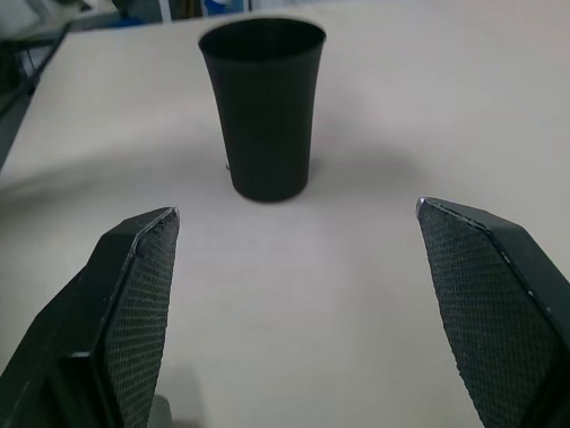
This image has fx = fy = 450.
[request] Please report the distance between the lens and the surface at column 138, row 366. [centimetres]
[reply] 7.2 centimetres
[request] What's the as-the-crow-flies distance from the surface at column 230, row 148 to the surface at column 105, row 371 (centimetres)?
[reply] 26.6 centimetres
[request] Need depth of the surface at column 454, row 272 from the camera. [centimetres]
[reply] 8.9 centimetres
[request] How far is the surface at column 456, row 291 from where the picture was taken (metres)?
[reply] 0.088 metres
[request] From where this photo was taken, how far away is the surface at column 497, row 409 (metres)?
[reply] 0.075 metres
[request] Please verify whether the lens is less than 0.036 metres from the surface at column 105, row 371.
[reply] no
